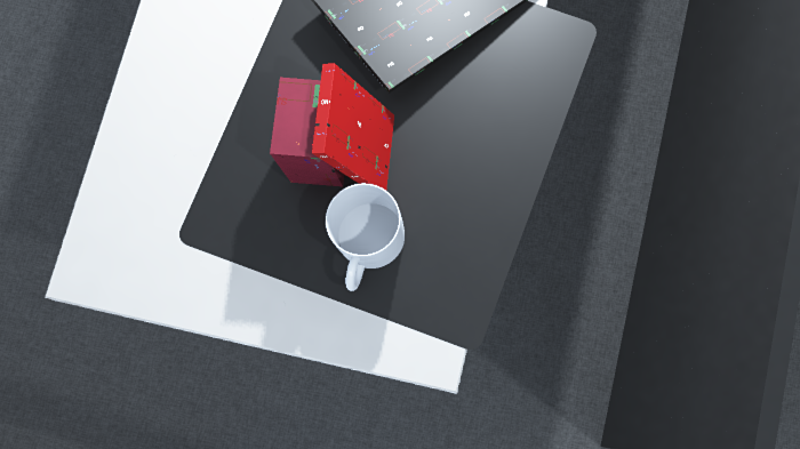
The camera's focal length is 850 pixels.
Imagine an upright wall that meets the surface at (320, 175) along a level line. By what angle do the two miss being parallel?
Approx. 0 deg

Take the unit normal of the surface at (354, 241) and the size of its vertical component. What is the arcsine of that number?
Approx. 90 deg

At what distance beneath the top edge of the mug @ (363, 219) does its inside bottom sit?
Approx. 7.7 centimetres

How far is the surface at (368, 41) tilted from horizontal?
Approx. 9 deg

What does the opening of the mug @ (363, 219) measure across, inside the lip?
Approx. 8.1 centimetres

